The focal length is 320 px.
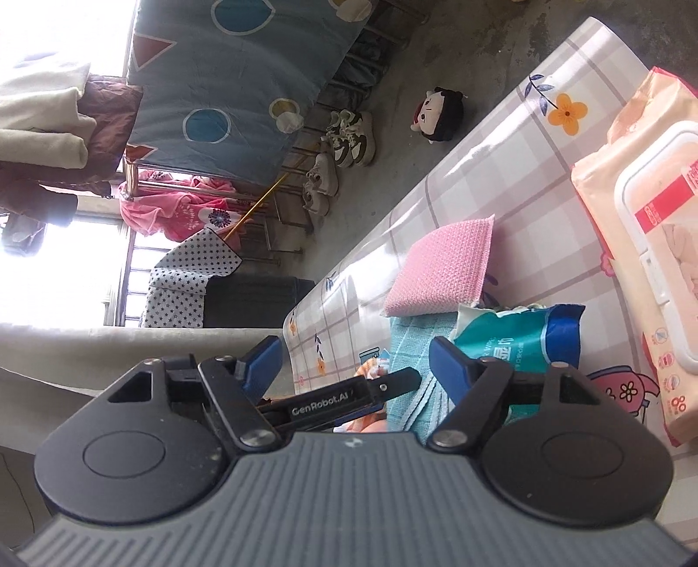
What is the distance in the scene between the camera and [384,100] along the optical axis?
1.220 metres

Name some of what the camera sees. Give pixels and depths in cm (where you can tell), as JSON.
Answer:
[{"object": "blue tissue pack", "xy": [518, 344], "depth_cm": 17.3}, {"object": "sponge", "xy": [441, 271], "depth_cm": 25.7}, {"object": "wet wipes pack", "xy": [645, 217]}]

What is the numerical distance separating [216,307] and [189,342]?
27.0 centimetres

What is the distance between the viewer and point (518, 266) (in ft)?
0.815

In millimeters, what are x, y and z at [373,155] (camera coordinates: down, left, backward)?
(-446, -80, -1253)

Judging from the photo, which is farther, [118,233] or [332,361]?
[118,233]

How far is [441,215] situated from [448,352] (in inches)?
9.38

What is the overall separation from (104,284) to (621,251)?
2.300 m

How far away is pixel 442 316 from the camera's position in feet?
0.874

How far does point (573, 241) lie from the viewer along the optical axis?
0.672 ft

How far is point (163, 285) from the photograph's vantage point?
46.07 inches

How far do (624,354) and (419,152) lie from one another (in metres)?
0.975

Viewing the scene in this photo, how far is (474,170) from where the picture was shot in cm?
28.9

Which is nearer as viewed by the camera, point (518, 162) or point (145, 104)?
point (518, 162)

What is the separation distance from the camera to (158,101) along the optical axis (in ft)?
3.528

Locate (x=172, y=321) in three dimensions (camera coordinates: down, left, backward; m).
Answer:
(0.218, 0.724, -1.151)

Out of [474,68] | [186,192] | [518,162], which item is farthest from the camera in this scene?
[186,192]

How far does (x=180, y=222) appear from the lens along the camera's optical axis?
1.715m
